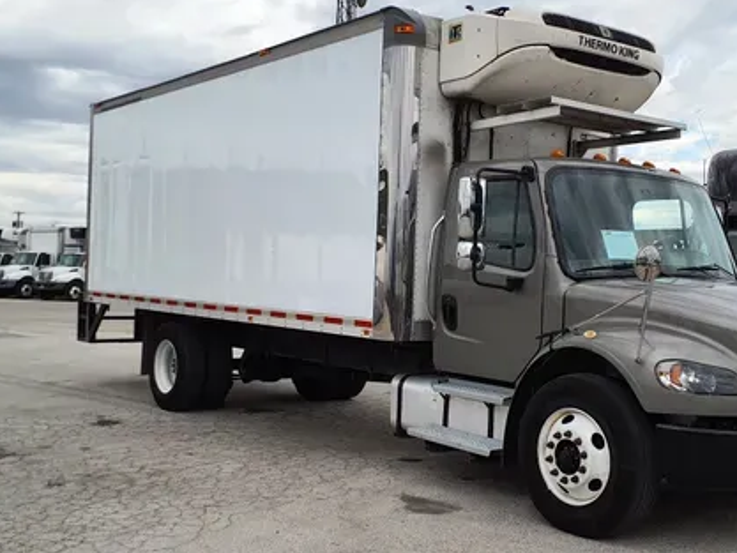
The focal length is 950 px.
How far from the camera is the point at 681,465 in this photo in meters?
5.05

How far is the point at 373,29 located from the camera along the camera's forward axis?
715 cm

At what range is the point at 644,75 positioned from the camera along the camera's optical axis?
733 cm

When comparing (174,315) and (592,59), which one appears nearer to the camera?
(592,59)

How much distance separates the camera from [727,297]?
552 cm

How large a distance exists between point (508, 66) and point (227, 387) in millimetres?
4962

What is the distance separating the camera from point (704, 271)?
6.33 meters

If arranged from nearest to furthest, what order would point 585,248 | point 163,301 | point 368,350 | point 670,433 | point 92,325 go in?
point 670,433 < point 585,248 < point 368,350 < point 163,301 < point 92,325

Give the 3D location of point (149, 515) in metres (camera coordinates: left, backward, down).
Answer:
(1.35, -5.97, 1.48)

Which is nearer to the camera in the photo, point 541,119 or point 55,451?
point 541,119

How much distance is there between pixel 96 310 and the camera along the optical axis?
11869mm

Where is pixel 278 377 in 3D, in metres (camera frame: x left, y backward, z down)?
(0.94, -10.02, 1.06)

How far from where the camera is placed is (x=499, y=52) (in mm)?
6680

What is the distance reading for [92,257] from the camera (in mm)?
11949

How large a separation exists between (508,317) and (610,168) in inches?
49.8

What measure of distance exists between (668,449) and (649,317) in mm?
778

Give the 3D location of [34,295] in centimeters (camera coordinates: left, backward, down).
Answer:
(1402, -4109, 83)

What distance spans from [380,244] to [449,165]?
803 millimetres

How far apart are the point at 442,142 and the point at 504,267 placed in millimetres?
1256

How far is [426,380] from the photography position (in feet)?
23.0

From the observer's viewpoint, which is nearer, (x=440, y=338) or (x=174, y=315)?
(x=440, y=338)

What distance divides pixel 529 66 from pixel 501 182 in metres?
0.93

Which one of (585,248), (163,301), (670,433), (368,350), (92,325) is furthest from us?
(92,325)
